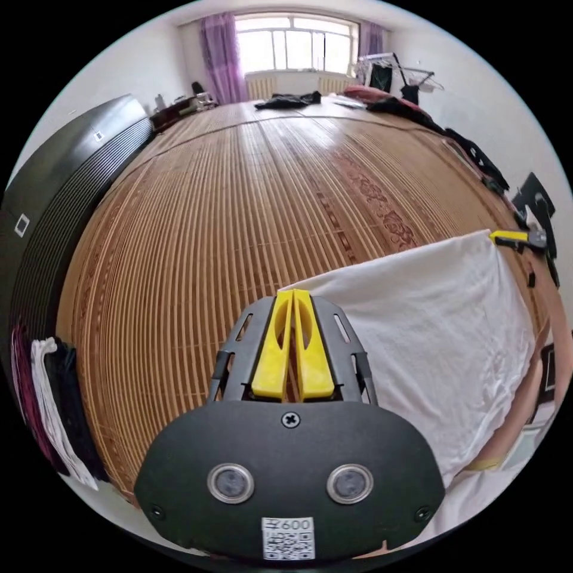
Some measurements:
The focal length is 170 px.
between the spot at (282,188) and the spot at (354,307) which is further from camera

The spot at (282,188)

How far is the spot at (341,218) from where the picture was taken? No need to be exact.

0.27 m

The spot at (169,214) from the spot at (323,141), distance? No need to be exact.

0.48 m

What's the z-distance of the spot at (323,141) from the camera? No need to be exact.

0.40 m

